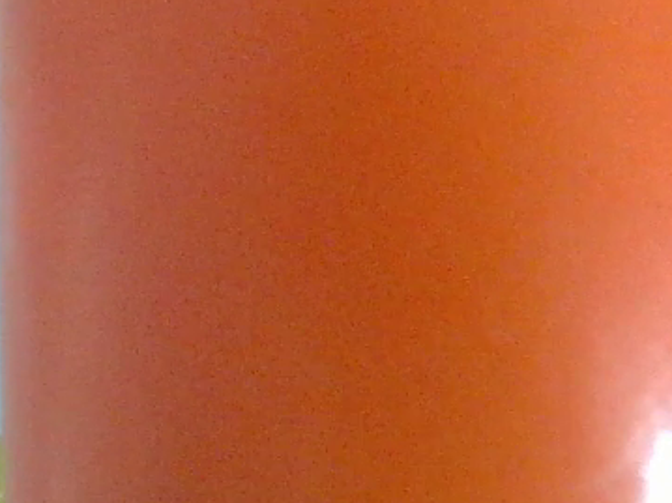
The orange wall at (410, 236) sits 41mm from the camera.
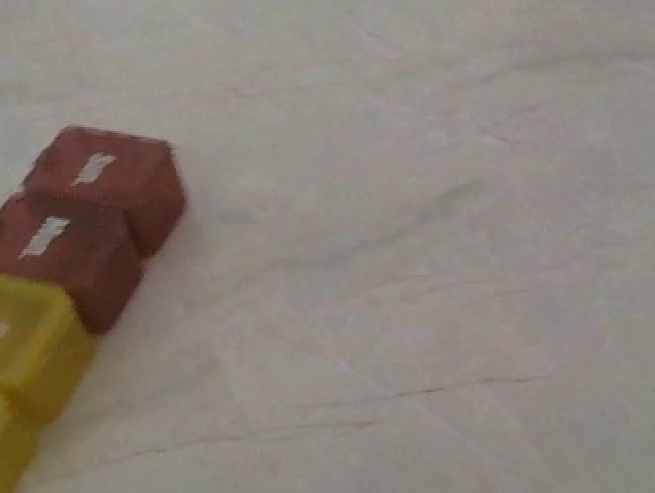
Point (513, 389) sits 188mm from the camera.
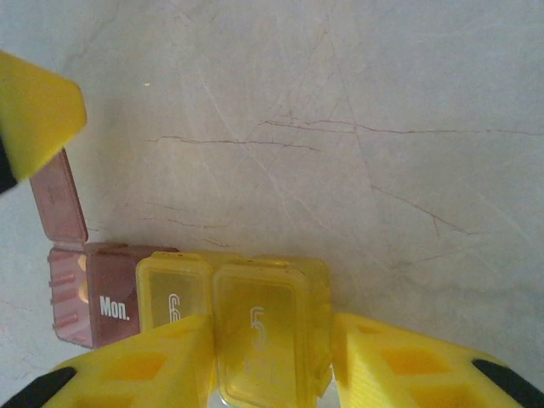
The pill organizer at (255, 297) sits 86mm from the camera.
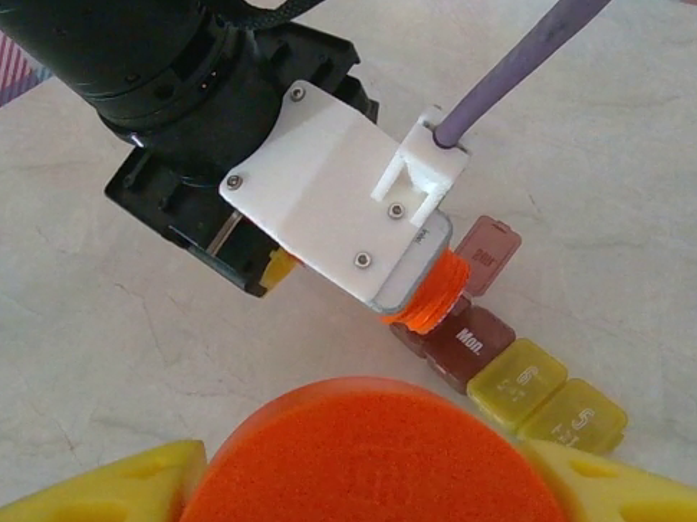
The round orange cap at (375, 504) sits 65mm from the camera.
